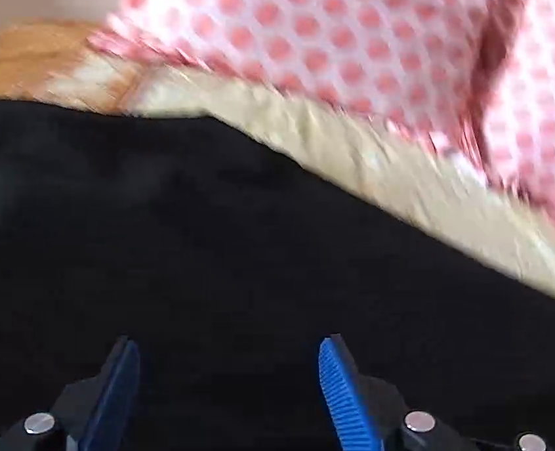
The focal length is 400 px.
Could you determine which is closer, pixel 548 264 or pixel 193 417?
pixel 193 417

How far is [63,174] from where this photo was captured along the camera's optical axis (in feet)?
0.593

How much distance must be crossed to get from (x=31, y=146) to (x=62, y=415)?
167 mm

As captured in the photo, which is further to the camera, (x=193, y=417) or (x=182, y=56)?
(x=182, y=56)

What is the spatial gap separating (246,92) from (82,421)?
392 millimetres

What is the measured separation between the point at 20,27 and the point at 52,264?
457mm

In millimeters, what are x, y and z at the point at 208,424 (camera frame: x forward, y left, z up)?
(122, 22, -66)

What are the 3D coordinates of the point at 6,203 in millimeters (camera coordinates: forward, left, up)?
(154, 122, 11)

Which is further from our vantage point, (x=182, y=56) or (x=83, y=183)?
(x=182, y=56)

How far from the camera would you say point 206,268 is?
0.578 ft

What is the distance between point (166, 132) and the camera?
24.5 cm

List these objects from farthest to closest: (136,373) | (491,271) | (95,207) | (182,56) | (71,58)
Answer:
(182,56) → (71,58) → (491,271) → (95,207) → (136,373)

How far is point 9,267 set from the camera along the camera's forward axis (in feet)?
0.440

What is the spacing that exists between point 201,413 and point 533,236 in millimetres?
446

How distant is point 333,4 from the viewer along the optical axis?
0.407 meters

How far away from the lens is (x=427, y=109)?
470 mm

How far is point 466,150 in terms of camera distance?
487mm

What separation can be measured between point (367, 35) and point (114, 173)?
355 mm

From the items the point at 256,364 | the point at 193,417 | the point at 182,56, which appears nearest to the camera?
the point at 193,417

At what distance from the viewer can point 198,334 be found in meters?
0.150

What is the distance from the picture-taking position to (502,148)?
1.680 ft

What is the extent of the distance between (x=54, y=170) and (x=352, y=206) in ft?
0.609

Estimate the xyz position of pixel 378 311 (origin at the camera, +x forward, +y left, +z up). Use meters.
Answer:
(0.205, -0.054, -0.045)
